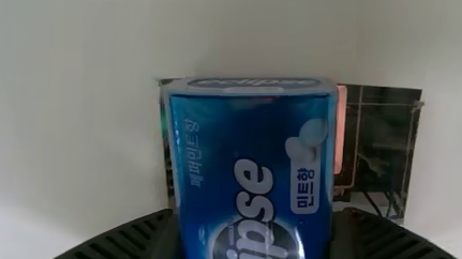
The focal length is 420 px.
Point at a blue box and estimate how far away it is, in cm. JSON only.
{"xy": [250, 130], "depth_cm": 9.4}
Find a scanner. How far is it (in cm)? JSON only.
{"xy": [387, 146], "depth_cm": 11.5}
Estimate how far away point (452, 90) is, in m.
0.110
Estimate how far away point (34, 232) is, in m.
0.124
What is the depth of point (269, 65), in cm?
10.7
